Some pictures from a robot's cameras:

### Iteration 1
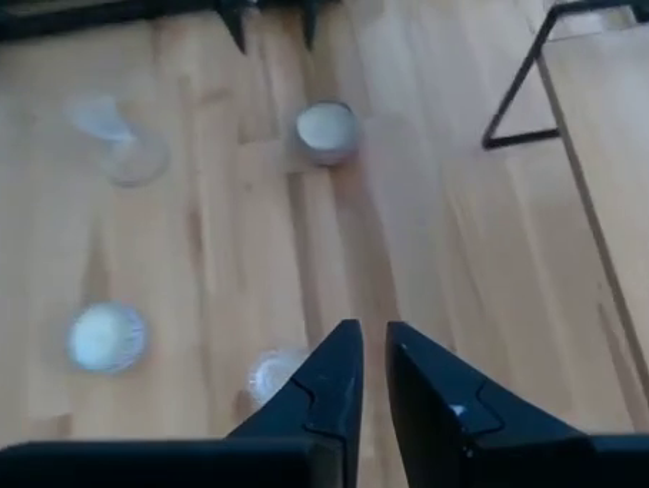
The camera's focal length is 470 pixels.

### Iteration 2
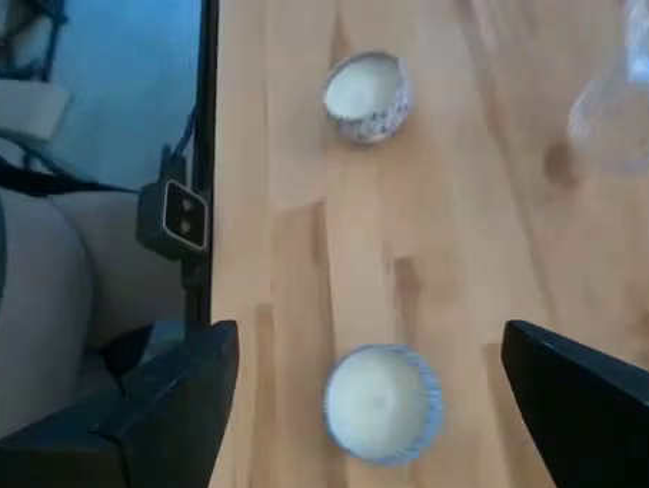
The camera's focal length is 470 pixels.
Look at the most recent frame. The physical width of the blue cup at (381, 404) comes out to 63 mm.
